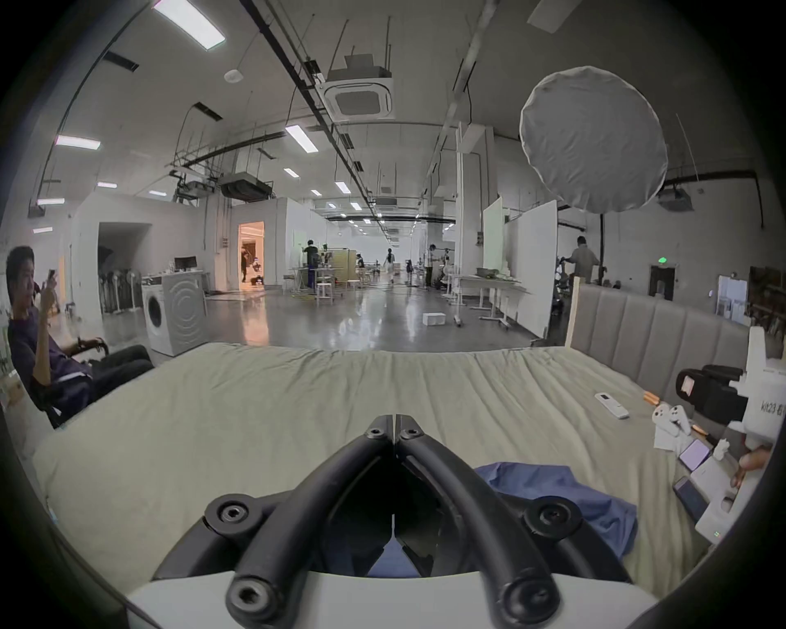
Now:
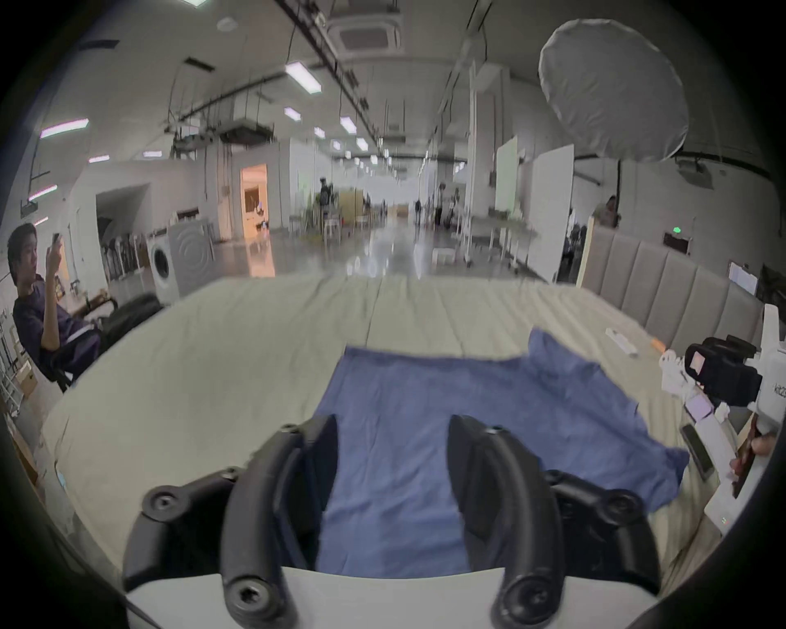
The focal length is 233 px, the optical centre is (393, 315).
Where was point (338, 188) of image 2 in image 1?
[332, 248]
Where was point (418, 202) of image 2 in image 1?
[409, 262]
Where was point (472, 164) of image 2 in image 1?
[460, 224]
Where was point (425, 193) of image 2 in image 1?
[416, 253]
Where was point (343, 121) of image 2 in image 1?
[338, 182]
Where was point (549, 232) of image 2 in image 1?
[537, 288]
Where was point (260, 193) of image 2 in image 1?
[256, 248]
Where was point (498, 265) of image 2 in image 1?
[488, 323]
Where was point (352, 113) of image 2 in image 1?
[346, 175]
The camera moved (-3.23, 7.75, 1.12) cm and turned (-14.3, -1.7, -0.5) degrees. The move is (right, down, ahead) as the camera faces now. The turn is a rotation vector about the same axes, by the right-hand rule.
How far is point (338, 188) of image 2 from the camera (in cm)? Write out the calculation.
Match in image 1: (332, 248)
Lens distortion: too large to triangulate
Depth by eye ≈ 654.9 cm
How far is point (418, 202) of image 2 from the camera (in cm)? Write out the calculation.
Match in image 1: (409, 262)
Lens distortion: too large to triangulate
Depth by eye ≈ 652.1 cm
